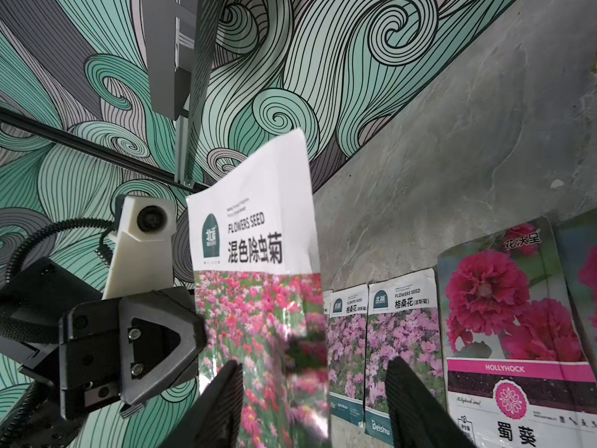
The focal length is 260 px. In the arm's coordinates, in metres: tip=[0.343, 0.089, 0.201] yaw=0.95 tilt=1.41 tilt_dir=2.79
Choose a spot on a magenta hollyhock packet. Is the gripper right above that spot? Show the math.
Magenta hollyhock packet: pixel (526, 405)
Spot straight below the gripper: (309, 372)
Offset right in the picture ≈ -0.022 m (measured parallel to the ground, though from here the point appears right of the landing spot)
Offset up in the picture ≈ 0.019 m (measured parallel to the ground, though from here the point appears below the landing spot)
Picture right, in the arm's axes = (cos(yaw), sin(yaw)) = (cos(0.95), sin(0.95)) = (0.582, 0.813)
Picture up, in the arm's axes = (-sin(yaw), cos(yaw)) = (-0.813, 0.582)
Move = offset right × picture right + offset up × picture up = -0.022 × (0.582, 0.813) + 0.019 × (-0.813, 0.582) = (-0.028, -0.007) m
Target = tip + move = (0.343, 0.089) + (-0.028, -0.007) = (0.315, 0.082) m
Length of the move = √((-0.028)² + (-0.007)²) = 0.029 m
Lined up (within 0.02 m)? 0.029 ≥ 0.02, so no
